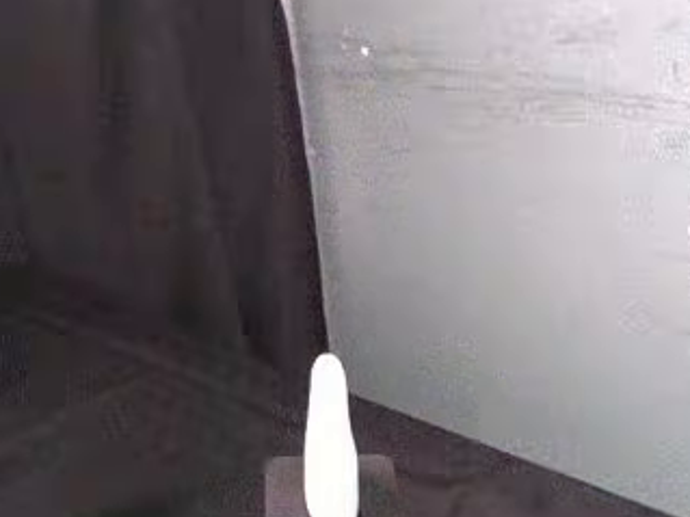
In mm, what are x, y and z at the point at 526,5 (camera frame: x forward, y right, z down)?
(730, 156, -219)

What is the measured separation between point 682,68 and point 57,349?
0.540 m

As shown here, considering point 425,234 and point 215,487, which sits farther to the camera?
point 425,234

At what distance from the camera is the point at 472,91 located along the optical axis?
31.23 inches

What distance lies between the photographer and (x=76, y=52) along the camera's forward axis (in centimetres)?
82.5

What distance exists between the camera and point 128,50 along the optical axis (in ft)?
2.775

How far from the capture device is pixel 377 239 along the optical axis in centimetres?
93.3

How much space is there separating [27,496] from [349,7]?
0.559 meters

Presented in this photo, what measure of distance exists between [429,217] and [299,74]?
0.213m

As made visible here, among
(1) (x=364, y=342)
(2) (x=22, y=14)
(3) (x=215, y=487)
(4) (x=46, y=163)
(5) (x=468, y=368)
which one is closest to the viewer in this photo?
(3) (x=215, y=487)

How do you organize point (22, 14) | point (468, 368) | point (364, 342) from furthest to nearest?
1. point (364, 342)
2. point (468, 368)
3. point (22, 14)

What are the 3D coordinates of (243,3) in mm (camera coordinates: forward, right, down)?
(860, -105, -266)

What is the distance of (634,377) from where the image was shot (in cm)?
79.4

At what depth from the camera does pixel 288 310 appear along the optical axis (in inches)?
38.41

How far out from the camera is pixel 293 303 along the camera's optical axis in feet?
3.192

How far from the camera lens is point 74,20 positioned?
31.98 inches

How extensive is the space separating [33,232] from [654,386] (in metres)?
0.616

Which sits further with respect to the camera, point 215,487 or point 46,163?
point 46,163

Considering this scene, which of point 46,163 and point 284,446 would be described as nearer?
point 284,446

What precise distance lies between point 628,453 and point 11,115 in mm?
671

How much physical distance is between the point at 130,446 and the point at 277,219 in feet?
1.416

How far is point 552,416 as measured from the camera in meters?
0.867

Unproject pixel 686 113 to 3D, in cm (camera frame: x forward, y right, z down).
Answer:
(68.0, 26.6, -11.5)
